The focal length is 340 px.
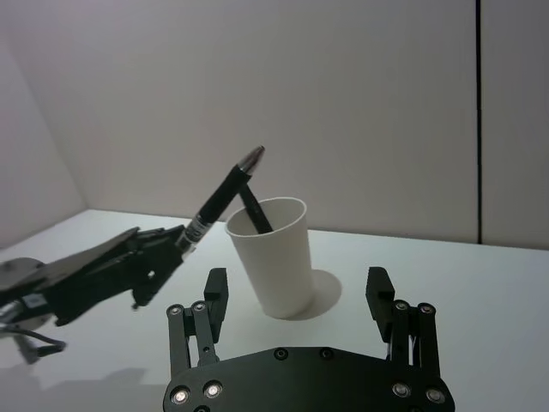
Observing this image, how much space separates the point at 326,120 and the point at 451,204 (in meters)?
0.193

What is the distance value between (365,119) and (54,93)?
2.503 ft

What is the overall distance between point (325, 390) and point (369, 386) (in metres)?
0.015

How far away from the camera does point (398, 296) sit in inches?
14.41

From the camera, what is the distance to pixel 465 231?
1.390 feet

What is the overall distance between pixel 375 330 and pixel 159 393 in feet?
0.708

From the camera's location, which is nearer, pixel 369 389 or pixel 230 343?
pixel 369 389

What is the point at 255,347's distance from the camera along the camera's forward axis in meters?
0.345

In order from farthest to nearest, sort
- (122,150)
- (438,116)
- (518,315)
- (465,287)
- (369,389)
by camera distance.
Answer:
(122,150), (438,116), (465,287), (518,315), (369,389)

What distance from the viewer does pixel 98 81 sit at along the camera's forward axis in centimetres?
68.6

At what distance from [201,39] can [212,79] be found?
0.058 metres

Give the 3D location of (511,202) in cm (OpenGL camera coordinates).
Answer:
(26.8, 0.3, -37.9)

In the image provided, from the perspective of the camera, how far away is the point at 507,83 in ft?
1.089

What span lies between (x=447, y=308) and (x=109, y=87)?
70.1 centimetres

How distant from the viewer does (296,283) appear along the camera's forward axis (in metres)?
0.354

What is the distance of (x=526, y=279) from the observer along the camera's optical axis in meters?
0.347

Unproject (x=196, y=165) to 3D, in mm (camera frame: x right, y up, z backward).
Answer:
(-151, 77, -641)

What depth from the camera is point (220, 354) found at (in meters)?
0.347

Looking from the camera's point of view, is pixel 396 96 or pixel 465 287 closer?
pixel 465 287

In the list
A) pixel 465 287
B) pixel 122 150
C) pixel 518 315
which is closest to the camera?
pixel 518 315

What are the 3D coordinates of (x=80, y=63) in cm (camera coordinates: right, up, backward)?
(-40.6, 29.4, -69.1)

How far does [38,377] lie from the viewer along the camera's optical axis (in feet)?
1.225

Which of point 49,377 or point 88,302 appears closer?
point 88,302
